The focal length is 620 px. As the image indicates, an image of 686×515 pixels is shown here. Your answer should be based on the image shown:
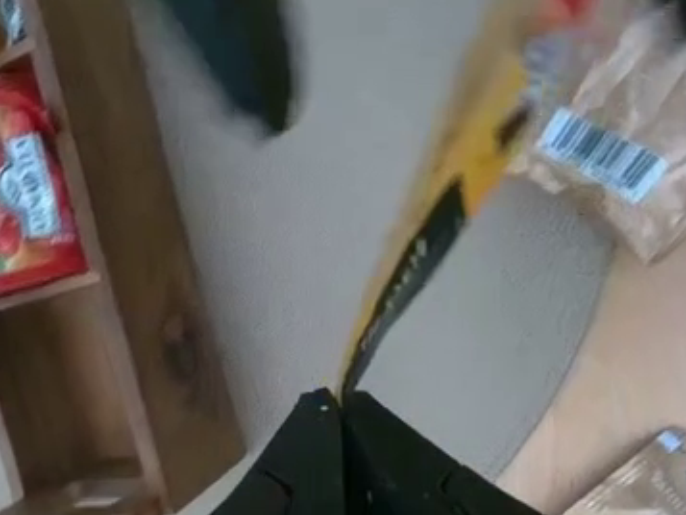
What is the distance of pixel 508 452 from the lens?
7.86 inches

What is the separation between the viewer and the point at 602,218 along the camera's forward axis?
0.588 ft

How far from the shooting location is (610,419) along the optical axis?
0.188 metres

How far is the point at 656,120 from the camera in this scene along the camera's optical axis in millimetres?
168

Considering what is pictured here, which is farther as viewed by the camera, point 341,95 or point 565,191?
point 341,95

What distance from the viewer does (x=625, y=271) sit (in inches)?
7.19

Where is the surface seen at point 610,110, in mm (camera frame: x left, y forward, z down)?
(-68, 171, -37)

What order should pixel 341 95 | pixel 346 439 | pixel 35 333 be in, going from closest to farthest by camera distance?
pixel 346 439, pixel 341 95, pixel 35 333

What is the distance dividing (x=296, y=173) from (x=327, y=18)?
1.96 inches

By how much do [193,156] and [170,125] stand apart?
0.049 feet

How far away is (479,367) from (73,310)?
158 millimetres

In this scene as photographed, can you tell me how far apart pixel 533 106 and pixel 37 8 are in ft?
0.490

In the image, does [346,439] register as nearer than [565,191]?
Yes

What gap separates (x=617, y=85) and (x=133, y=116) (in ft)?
0.495

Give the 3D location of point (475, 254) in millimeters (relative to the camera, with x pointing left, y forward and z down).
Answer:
(-40, 196, -1)

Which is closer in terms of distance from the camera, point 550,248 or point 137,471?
point 550,248

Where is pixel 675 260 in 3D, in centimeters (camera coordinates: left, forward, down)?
(-8.8, 17.8, 0.1)

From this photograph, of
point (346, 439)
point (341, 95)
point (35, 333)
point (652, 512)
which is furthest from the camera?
point (35, 333)

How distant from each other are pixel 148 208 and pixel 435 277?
0.100 metres

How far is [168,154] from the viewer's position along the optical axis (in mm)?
230

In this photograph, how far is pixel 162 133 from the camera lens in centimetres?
22.9

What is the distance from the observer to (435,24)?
0.192 m

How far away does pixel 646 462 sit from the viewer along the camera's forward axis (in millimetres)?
178
